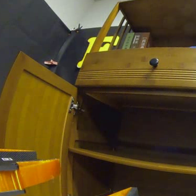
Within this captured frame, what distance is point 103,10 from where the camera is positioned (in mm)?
1916

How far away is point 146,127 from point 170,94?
0.356 meters

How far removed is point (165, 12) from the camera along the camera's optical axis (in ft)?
2.362

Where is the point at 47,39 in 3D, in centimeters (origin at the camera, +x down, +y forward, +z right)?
(-47.5, 116.5, -42.7)

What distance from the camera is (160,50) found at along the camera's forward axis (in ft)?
1.541

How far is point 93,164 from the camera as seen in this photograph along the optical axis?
65.0 cm

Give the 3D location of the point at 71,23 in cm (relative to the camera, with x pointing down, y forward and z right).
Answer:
(-98.2, 187.1, -42.3)

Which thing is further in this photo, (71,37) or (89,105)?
(71,37)

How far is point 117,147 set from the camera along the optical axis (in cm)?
77.0

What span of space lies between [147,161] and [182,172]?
0.384 ft

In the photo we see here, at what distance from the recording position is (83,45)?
1.241 m

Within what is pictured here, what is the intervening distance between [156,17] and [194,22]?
203 mm

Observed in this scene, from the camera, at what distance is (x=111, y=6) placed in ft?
6.232

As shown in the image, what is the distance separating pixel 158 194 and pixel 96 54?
0.711 metres

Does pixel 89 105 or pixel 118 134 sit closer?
pixel 89 105

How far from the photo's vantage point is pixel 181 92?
0.398 meters

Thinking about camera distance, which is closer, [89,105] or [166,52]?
[166,52]
